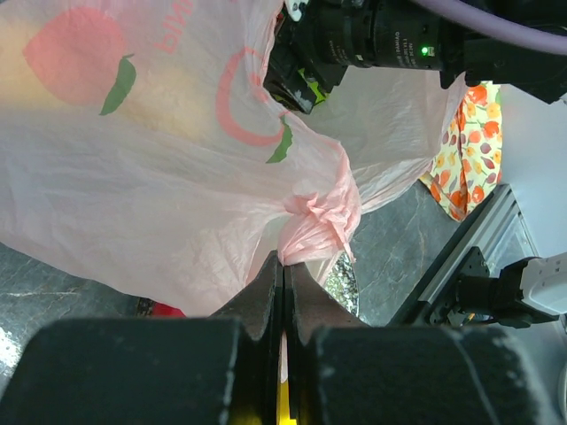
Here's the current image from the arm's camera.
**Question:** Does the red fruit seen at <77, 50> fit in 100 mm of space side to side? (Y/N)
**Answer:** Y

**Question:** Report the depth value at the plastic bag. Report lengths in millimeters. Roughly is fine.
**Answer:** Around 275 mm

